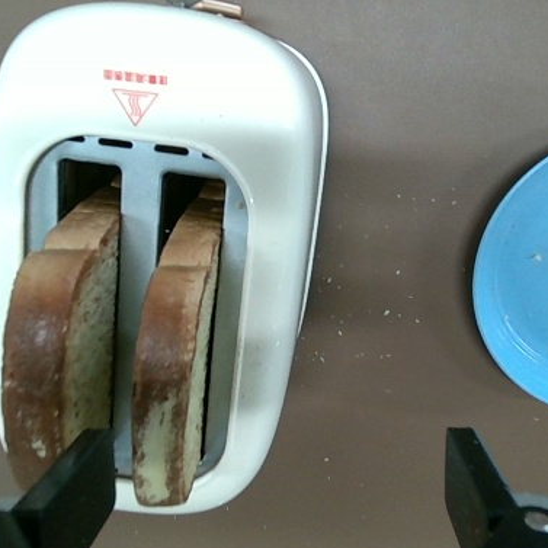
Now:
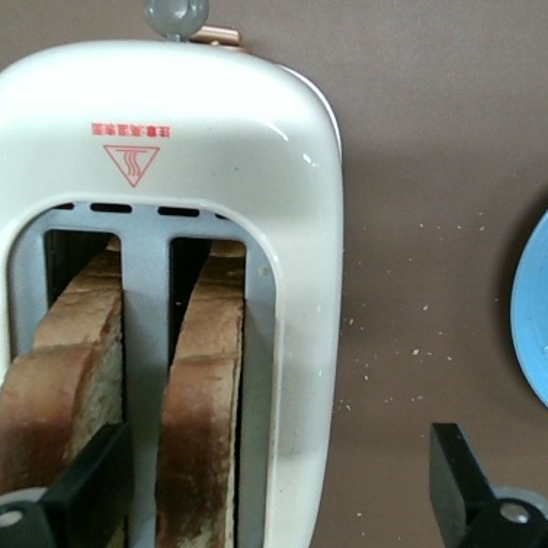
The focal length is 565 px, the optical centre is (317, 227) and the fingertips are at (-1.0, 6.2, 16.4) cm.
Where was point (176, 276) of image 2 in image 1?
[166, 207]
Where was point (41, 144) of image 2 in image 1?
[60, 85]
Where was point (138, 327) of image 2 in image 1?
[132, 247]
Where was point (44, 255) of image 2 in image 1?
[57, 180]
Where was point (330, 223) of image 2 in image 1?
[300, 168]
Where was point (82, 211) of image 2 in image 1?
[91, 144]
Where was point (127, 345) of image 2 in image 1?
[121, 262]
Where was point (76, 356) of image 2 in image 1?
[78, 256]
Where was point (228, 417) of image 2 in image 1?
[196, 311]
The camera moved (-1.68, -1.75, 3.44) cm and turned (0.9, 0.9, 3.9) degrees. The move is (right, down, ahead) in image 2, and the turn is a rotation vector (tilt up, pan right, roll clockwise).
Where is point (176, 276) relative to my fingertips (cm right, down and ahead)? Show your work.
Match in image 1: (166, 207)
Lens distortion: small
With the camera's turn undone = (166, 207) rotated by (-0.9, -0.9, -3.9) degrees = (156, 226)
Shift in y = 226 − 276 = -50 px
Pixels from centre = 226 − 227 = -1 px
Depth = (focal length × move down − pixels from centre × move ahead) / shift = (565 × (-1.75) − (-1) × 3.44) / (-50) = (-988.75 − (-3.44)) / (-50) = -985.31 / (-50) = 19.7 cm
Right of the camera = (x − centre x) × depth / focal length = (176 − 317) × 19.7 / 565 = -4.9 cm
Down from the camera = (y − centre y) × depth / focal length = (276 − 227) × 19.7 / 565 = 1.7 cm
From the fingertips = (right, down, depth) − fingertips = (-4.9, 1.7, 19.7) − (-1.0, 6.2, 16.4) = (-3.9, -4.5, 3.3) cm
Is that point where the fingertips would close? no
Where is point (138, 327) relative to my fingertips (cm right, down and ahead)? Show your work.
Match in image 1: (132, 247)
Lens distortion: small
With the camera's turn undone = (132, 247) rotated by (-0.9, -0.9, -3.9) degrees = (124, 269)
Shift in y = 269 − 327 = -58 px
Pixels from centre = 269 − 227 = 42 px
Depth = (focal length × move down − pixels from centre × move ahead) / shift = (565 × (-1.75) − 42 × 3.44) / (-58) = (-988.75 − 144.48) / (-58) = -1133.23 / (-58) = 19.5 cm
Right of the camera = (x − centre x) × depth / focal length = (138 − 317) × 19.5 / 565 = -6.2 cm
Down from the camera = (y − centre y) × depth / focal length = (327 − 227) × 19.5 / 565 = 3.5 cm
From the fingertips = (right, down, depth) − fingertips = (-6.2, 3.5, 19.5) − (-1.0, 6.2, 16.4) = (-5.2, -2.7, 3.1) cm
Is that point where the fingertips would close? no
